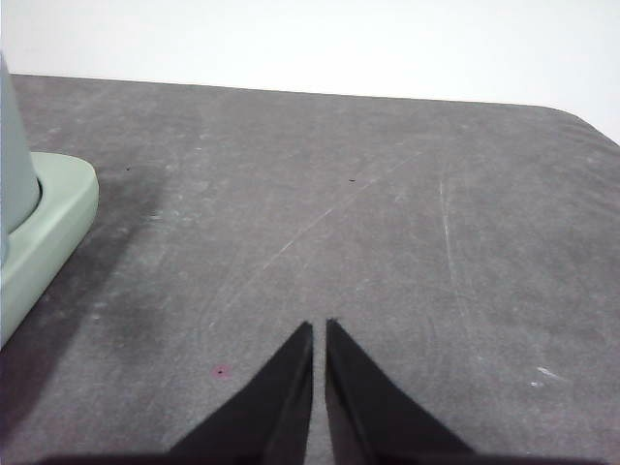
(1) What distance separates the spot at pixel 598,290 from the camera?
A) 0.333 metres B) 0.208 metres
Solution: A
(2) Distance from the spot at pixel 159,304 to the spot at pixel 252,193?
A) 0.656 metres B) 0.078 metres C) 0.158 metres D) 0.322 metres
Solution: C
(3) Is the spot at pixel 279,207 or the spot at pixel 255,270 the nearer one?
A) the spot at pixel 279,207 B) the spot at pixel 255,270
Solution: B
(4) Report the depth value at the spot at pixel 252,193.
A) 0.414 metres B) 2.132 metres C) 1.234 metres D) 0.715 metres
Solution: A
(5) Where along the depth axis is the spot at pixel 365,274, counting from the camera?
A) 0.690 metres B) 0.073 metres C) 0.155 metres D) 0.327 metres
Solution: D
